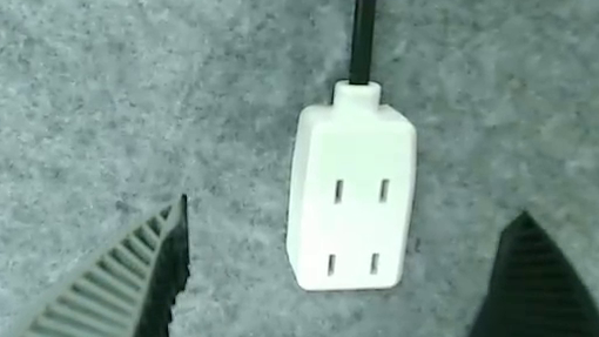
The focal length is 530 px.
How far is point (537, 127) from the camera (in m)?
0.157
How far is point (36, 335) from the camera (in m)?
0.083
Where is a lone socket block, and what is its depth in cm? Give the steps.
Pixel: (351, 175)
Opposite edges: (344, 289), (360, 84)
Apparent size = sqrt((360 - 344)^2 + (289 - 84)^2) = 206 px
Physical size: about 5.7 cm
Depth = focal length * physical size / apparent size = 530 * 5.7 / 206 = 14.7 cm
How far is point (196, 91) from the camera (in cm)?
14.8
